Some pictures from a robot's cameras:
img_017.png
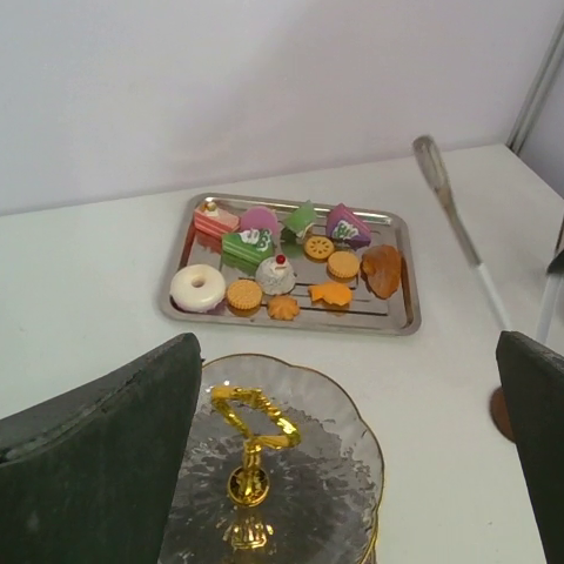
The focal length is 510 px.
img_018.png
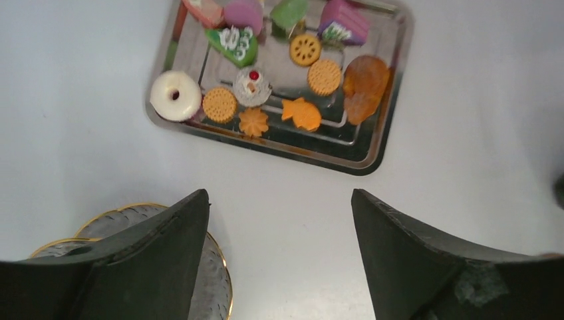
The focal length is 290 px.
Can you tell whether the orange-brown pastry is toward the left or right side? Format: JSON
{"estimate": "right"}

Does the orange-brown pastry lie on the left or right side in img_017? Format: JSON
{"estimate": "right"}

